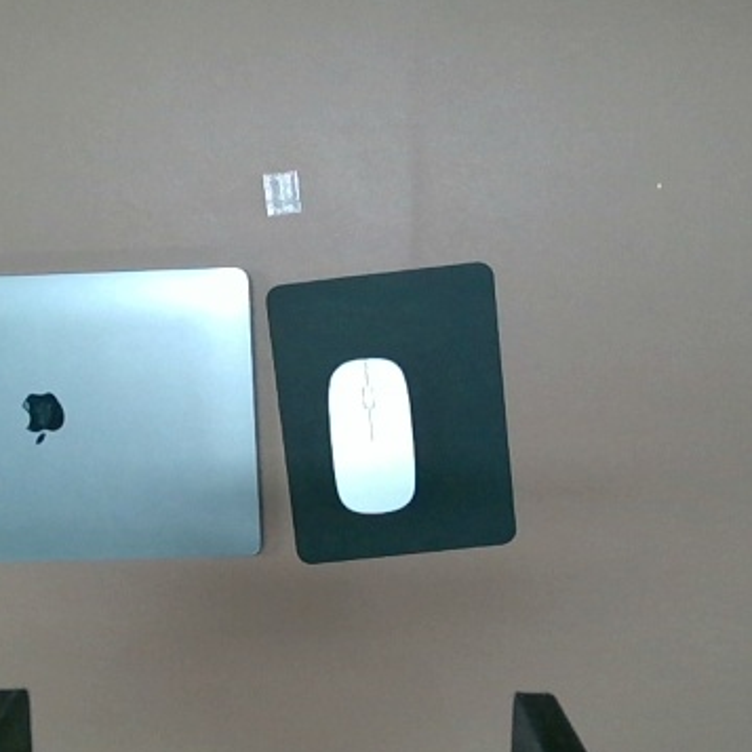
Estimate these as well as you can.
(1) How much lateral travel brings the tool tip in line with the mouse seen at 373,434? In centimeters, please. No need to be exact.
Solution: 5 cm right.
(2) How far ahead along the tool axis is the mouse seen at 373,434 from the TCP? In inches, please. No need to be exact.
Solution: 17 in.
